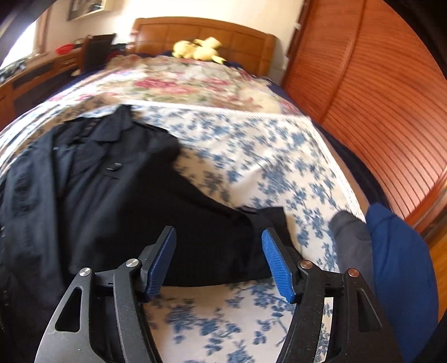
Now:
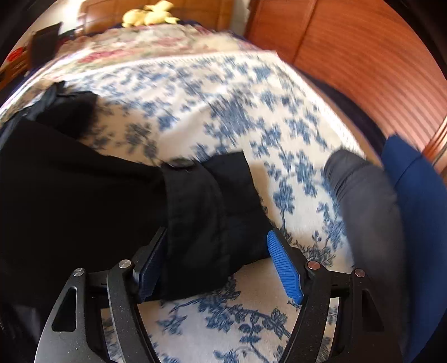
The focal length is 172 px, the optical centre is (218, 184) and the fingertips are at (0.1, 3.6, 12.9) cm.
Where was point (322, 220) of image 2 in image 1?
[324, 253]
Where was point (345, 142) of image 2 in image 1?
[349, 204]
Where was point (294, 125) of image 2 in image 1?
[316, 188]
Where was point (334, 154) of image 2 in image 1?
[338, 213]
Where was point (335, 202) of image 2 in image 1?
[334, 243]
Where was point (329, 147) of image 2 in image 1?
[337, 207]
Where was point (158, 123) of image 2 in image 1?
[228, 176]
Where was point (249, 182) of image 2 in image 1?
[284, 226]
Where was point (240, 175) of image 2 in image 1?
[282, 222]
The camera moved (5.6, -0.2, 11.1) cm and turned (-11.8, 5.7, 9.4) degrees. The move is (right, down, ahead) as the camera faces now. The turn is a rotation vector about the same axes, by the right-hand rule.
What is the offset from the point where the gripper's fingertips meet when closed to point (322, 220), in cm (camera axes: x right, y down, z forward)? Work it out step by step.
Same point in image 1: (324, 253)
Lens distortion: too large to triangulate
Depth ≈ 15.0 cm
Right of the camera ≈ 10.6 cm
Down from the camera ≈ 3.7 cm
Offset = (right, down, depth) - fingertips = (10.6, 3.7, 15.0) - (0.1, 3.6, 12.9) = (10.5, 0.1, 2.1) cm
Would closing now pinch that exact spot? no
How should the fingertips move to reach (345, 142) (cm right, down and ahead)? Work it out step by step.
Same point in image 1: (349, 204)
Lens distortion: too large to triangulate
Depth ≈ 21.1 cm
Right of the camera ≈ 20.1 cm
Down from the camera ≈ -6.7 cm
Offset = (right, down, depth) - fingertips = (20.1, -6.7, 21.1) - (0.1, 3.6, 12.9) = (20.0, -10.3, 8.2) cm
Would closing now pinch that exact spot? no
